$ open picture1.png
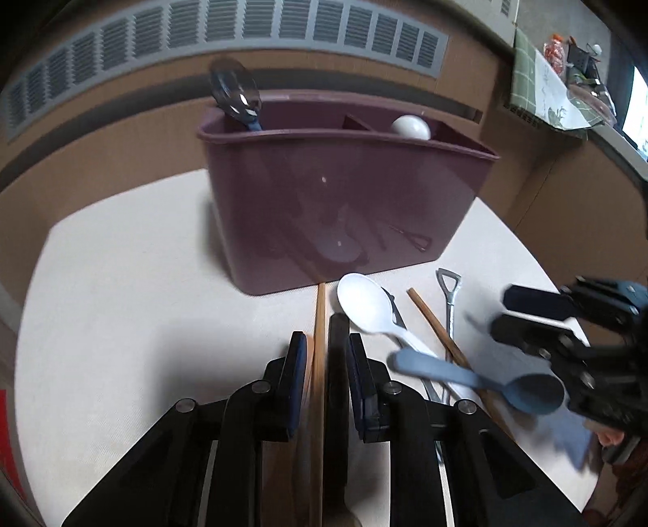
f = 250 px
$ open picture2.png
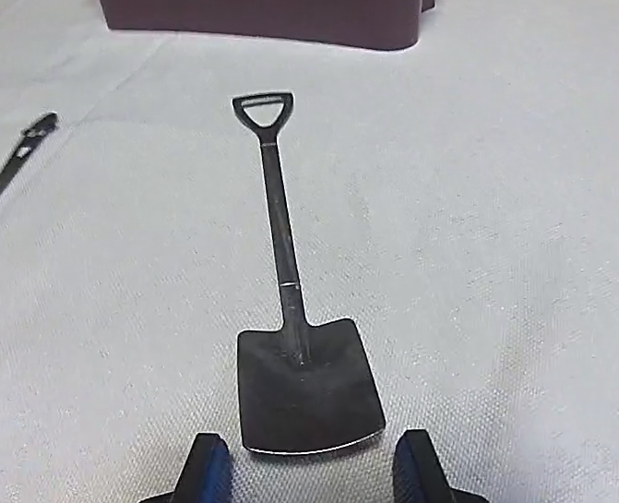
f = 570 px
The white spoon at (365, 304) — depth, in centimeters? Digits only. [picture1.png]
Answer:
16.1
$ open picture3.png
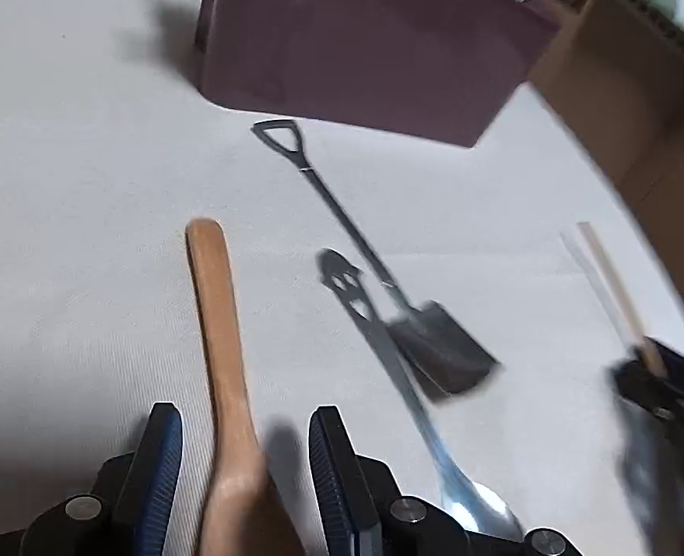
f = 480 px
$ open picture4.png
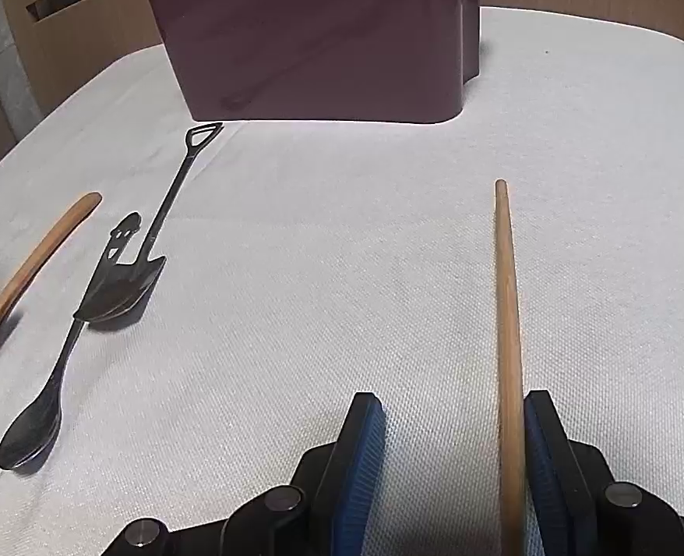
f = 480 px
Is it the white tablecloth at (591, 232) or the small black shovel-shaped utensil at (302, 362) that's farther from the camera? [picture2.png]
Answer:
white tablecloth
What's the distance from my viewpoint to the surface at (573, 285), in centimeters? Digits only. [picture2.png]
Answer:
15.6
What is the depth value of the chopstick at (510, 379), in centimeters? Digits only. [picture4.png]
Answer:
12.7
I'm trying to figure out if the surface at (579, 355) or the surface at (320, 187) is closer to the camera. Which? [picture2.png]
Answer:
surface at (579, 355)
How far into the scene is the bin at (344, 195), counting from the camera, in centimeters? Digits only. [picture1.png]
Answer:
11.1
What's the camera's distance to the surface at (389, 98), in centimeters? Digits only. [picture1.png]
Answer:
27.3
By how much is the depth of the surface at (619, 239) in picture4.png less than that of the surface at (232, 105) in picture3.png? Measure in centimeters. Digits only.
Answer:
6.7
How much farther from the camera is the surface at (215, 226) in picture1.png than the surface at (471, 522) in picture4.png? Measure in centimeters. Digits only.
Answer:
9.4
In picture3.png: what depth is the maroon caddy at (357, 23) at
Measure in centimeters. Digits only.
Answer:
20.0
